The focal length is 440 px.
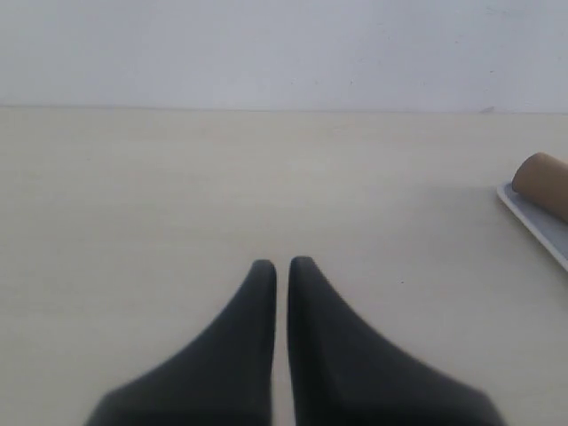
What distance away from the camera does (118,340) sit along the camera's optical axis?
32.4 centimetres

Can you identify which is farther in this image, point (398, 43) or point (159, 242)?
point (398, 43)

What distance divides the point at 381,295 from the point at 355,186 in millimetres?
171

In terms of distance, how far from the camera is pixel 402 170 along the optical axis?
54.5 centimetres

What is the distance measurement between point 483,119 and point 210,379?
71.7 cm

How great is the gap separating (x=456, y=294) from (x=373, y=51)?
1.337ft

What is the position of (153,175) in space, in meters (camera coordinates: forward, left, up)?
(0.520, 0.154, 0.021)

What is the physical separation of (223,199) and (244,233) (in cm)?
6.7

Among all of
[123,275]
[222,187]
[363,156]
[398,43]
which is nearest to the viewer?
[123,275]

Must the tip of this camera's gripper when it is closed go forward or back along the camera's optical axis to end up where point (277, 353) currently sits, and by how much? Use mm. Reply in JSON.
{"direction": "forward", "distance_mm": 202}

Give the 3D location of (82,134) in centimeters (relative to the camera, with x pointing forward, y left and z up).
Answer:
(60.6, 27.4, 8.1)

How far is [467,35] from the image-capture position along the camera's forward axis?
0.644m

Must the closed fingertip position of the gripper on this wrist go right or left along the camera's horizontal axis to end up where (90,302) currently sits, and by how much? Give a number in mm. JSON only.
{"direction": "left", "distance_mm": 156}

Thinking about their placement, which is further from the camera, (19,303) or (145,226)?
(145,226)

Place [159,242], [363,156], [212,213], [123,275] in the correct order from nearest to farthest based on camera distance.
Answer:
[123,275] < [159,242] < [212,213] < [363,156]

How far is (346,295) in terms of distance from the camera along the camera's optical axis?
0.366 m

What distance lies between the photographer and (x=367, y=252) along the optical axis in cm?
41.3

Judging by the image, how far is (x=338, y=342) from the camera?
7.5 centimetres

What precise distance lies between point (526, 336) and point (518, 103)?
1.604 ft

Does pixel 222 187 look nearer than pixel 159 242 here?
No

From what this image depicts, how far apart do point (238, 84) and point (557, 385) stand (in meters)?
0.539

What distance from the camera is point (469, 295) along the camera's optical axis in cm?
36.9

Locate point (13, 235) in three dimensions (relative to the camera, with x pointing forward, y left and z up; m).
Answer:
(0.421, 0.256, -0.040)

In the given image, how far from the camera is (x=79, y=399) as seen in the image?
0.933 feet

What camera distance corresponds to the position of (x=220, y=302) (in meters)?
0.357

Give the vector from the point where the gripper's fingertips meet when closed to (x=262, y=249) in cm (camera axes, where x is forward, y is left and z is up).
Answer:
(29.2, 2.1, -2.1)

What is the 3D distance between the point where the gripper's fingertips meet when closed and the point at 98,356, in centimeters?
24.7
